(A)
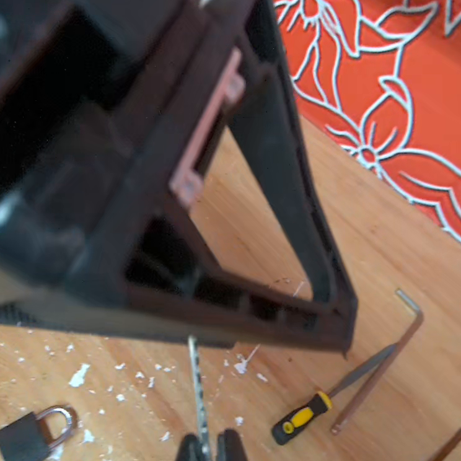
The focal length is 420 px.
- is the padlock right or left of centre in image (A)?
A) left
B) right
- A
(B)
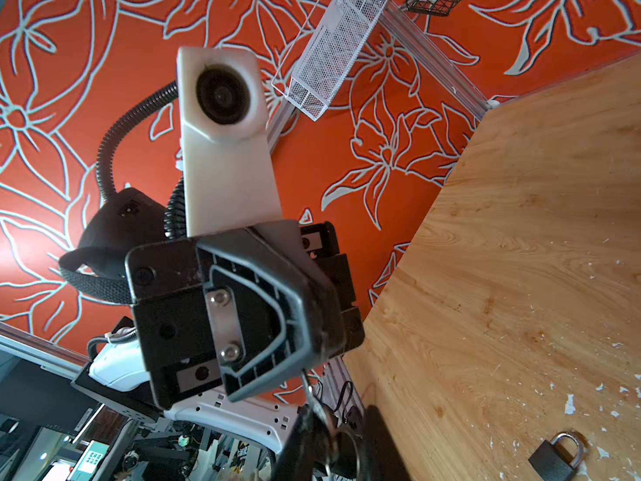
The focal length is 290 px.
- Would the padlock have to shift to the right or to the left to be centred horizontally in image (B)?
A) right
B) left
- B
